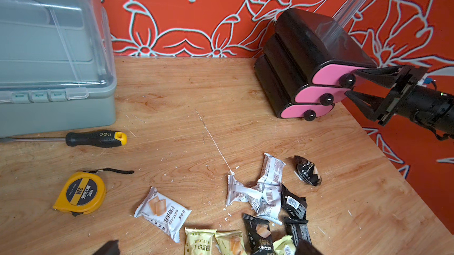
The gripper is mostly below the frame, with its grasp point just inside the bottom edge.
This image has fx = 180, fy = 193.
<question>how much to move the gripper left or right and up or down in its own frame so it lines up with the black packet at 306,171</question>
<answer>right by 9.4in, down by 5.9in</answer>
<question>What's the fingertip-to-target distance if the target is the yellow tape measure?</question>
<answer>about 10.4in</answer>
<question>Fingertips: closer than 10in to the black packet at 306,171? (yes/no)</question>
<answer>no</answer>
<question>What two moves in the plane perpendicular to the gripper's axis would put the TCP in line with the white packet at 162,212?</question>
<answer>left by 2.8in, down by 5.4in</answer>
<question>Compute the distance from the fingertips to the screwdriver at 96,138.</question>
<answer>about 12.1in</answer>
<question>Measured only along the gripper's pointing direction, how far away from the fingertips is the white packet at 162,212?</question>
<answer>about 6.1in</answer>
